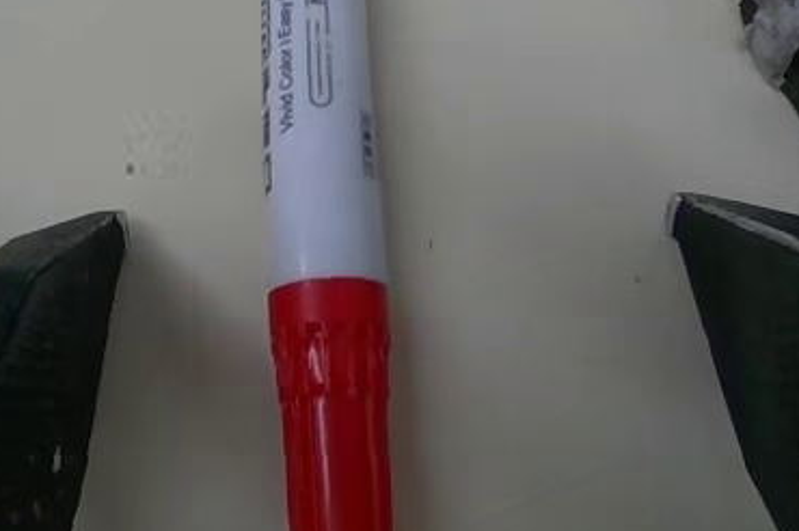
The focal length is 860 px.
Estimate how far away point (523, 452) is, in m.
0.095
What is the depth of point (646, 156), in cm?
11.3
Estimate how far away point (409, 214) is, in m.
0.109
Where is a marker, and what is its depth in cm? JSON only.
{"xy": [327, 296], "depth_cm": 9.4}
